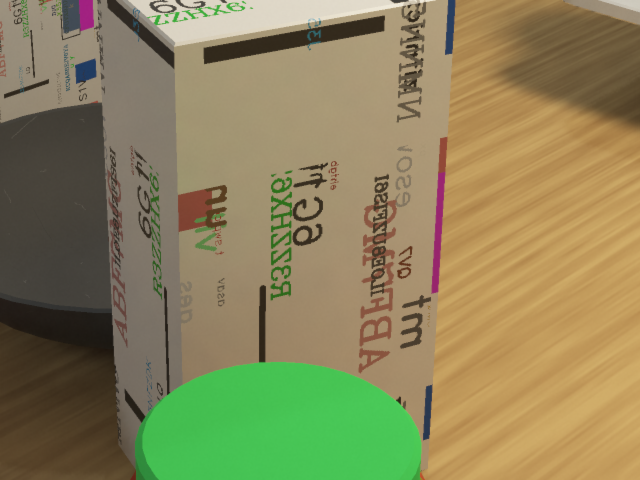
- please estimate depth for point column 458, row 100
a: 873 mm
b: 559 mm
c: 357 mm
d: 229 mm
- a
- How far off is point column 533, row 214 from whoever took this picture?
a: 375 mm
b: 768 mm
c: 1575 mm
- b
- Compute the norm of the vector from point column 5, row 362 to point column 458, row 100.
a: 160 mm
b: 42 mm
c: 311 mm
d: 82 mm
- c
